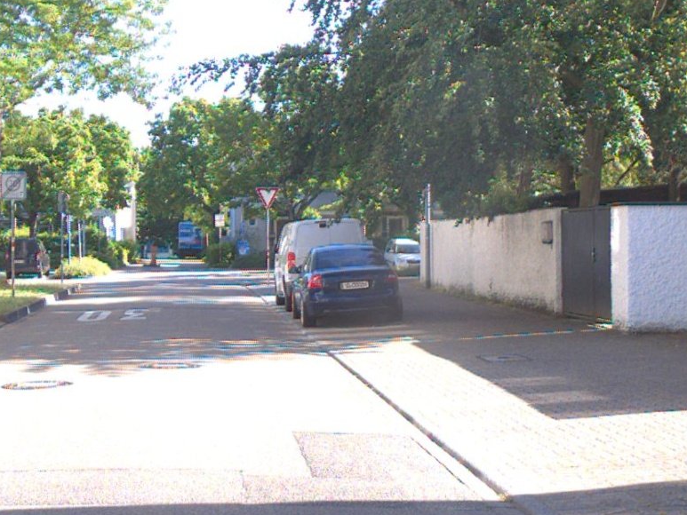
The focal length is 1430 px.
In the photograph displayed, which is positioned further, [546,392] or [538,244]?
[538,244]

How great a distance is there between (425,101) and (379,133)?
3.04 m

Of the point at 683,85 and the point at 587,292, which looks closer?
the point at 683,85

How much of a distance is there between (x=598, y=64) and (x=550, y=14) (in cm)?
176

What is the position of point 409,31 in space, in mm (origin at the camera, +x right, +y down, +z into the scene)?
(1043, -3444, 22965)

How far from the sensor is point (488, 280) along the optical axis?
104ft

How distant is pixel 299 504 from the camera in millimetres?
8550

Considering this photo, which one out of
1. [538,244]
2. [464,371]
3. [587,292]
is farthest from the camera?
[538,244]

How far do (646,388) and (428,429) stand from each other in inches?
113

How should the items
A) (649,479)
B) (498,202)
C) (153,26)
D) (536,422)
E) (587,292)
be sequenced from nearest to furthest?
(649,479) < (536,422) < (587,292) < (498,202) < (153,26)

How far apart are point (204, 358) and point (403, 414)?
6.09 metres

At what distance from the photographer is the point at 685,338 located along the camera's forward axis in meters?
20.6

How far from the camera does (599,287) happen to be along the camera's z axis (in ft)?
76.3

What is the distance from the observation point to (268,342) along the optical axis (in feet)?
72.5

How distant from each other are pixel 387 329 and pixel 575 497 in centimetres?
1573

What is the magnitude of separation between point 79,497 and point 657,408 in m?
5.93

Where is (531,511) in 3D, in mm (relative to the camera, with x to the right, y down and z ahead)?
(1095, 1414, 8495)

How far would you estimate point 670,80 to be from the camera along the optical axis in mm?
22224

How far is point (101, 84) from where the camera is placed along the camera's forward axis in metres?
44.6

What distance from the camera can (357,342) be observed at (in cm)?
2196

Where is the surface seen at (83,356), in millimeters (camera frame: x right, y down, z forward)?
(-3540, 1291, 19363)

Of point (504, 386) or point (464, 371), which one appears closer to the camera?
point (504, 386)

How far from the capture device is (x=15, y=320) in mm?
28894
